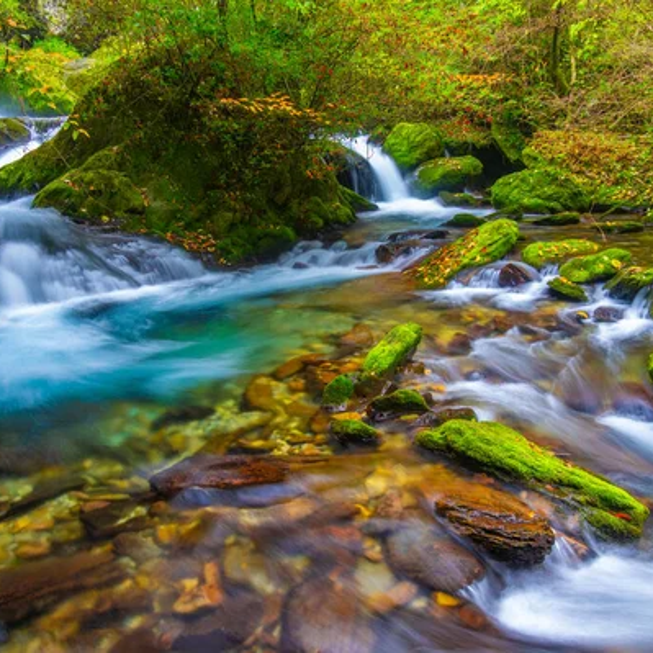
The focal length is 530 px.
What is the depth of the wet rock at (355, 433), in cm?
377.3
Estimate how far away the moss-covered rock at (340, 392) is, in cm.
439.8
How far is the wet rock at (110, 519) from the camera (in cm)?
297.7
